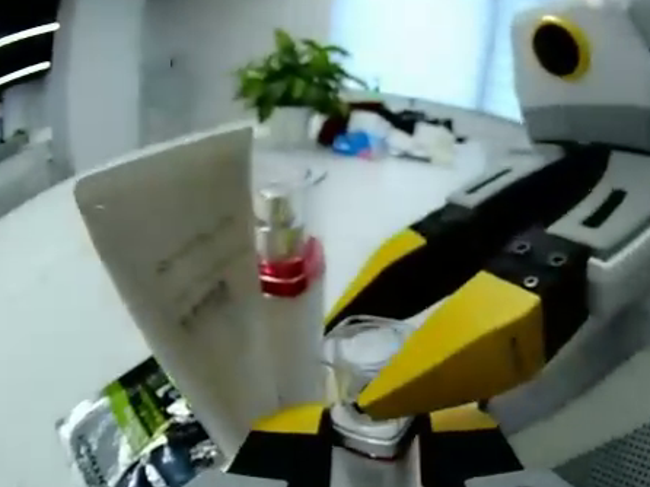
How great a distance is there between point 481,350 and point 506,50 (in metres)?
2.259

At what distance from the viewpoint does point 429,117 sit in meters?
1.293

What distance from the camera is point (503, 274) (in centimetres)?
6.5

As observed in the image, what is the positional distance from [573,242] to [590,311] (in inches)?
0.74

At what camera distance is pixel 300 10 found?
1872mm

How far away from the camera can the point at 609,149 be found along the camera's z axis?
0.075m

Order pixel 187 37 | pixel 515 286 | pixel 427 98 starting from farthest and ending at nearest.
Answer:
pixel 187 37, pixel 427 98, pixel 515 286

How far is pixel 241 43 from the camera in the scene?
2.125 m

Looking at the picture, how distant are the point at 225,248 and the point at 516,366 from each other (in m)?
0.085

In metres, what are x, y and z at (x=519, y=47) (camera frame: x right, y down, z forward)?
(0.077, -0.086, 0.092)

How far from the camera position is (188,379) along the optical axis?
0.284 ft

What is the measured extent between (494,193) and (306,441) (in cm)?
10.9

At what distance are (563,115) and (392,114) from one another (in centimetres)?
122.0

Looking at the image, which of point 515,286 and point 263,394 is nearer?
point 515,286

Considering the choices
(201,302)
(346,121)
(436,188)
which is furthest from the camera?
(346,121)

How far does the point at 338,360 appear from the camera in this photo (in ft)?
0.306

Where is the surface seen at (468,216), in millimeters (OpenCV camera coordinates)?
(52, -11, 104)

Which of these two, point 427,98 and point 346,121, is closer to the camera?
point 346,121

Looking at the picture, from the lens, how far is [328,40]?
6.280ft

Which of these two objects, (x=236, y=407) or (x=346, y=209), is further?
(x=346, y=209)

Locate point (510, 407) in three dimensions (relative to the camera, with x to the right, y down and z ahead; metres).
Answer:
(0.135, 0.120, 0.174)

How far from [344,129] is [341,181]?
1.113ft

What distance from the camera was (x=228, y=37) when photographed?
6.985ft
